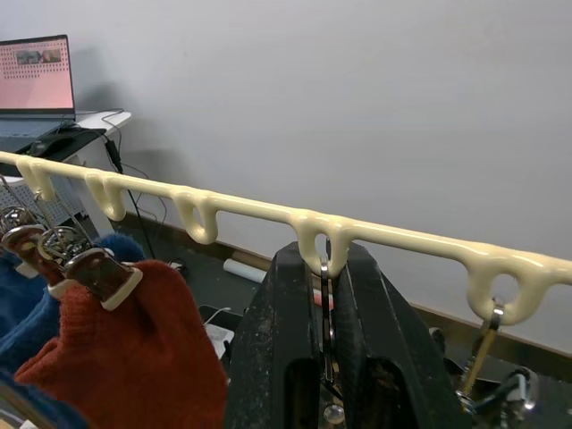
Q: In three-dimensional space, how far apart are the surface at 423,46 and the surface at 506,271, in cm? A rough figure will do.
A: 63 cm.
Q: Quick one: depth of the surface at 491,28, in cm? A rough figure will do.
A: 54 cm.
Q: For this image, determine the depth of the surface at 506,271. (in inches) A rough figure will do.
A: 3 in.
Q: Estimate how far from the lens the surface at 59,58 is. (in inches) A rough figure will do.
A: 36 in.
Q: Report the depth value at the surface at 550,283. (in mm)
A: 71 mm.
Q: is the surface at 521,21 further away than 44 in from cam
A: No.
